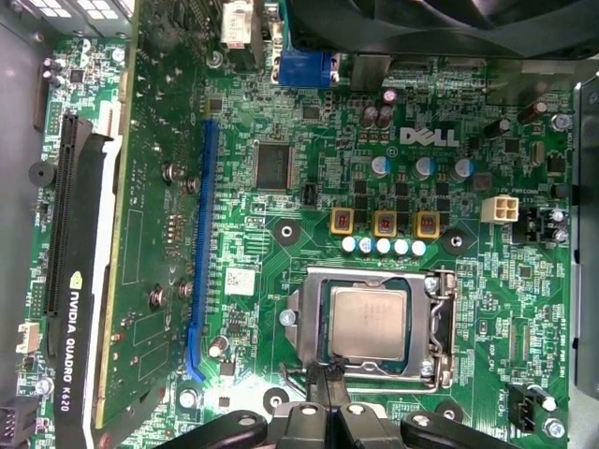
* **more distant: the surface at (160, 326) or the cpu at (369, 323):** cpu at (369, 323)
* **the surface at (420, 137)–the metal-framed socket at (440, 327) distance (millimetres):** 84
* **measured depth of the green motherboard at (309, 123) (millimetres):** 170
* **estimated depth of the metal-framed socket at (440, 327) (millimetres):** 159
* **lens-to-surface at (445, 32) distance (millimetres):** 114
